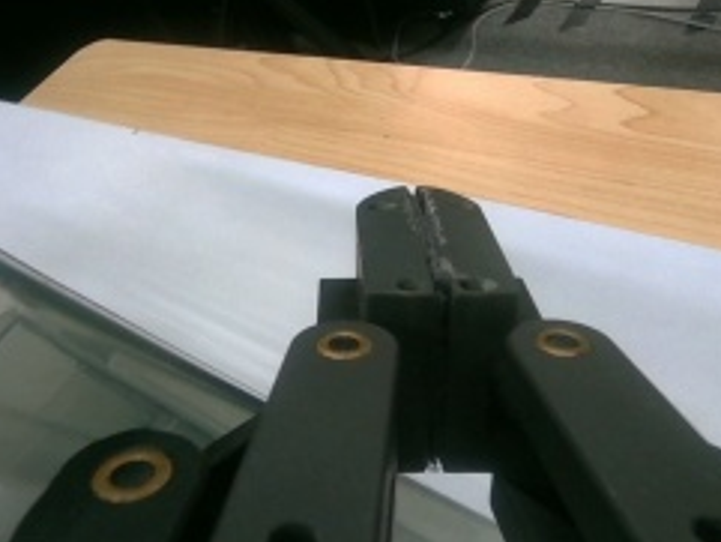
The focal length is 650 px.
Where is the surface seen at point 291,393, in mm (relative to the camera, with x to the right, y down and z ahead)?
(-7, 13, 70)

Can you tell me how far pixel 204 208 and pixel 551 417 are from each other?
274mm

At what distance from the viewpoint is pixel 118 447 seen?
0.210ft

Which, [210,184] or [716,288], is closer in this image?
[716,288]

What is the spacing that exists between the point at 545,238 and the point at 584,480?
0.623 feet

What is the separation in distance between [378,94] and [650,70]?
1166 millimetres

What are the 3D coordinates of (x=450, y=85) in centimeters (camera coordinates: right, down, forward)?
(4.9, -10.1, 35.1)

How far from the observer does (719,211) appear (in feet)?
0.814

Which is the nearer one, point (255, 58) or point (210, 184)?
point (210, 184)

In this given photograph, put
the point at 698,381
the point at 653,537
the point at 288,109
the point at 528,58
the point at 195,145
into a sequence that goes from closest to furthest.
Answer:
the point at 653,537 < the point at 698,381 < the point at 195,145 < the point at 288,109 < the point at 528,58

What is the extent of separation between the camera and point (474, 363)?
0.088 metres

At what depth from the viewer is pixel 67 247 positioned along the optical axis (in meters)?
0.335

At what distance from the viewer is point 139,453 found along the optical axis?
64 mm

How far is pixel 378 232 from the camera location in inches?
4.41

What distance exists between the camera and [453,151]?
0.318 meters

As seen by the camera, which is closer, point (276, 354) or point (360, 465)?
point (360, 465)

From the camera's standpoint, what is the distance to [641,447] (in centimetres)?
6.0

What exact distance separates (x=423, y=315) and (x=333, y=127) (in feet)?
0.940

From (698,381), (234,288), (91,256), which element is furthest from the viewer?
(91,256)

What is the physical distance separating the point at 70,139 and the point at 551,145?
11.46 inches

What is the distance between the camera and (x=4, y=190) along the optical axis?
393 millimetres

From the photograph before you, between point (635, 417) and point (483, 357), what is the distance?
0.086 feet

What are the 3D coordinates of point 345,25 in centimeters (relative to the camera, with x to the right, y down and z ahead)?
(-3.5, -57.1, 150.4)
